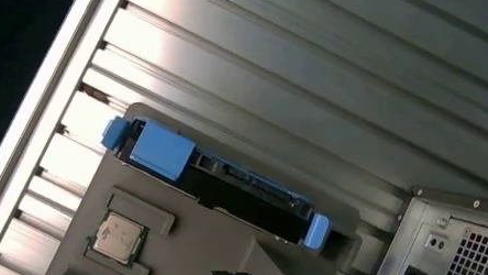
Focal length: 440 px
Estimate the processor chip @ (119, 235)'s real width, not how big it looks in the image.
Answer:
34 mm wide.
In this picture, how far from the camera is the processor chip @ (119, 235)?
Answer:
The camera is 348 mm from the processor chip @ (119, 235).
